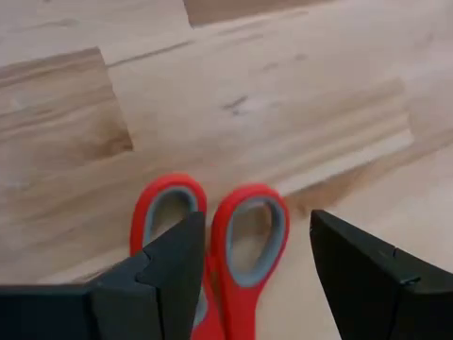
**Question:** How far vertically does the scissors sit from the gripper's forward line, in the gripper's own frame?
A. up: 4.3 centimetres
B. down: 4.3 centimetres
**Answer:** B

**Question:** gripper pushed 1 centimetre where it points... still short of the scissors?
A. No
B. Yes
**Answer:** B

**Question:** how far is the scissors off the gripper centerline, left or right?
**Answer:** left: 0.6 centimetres

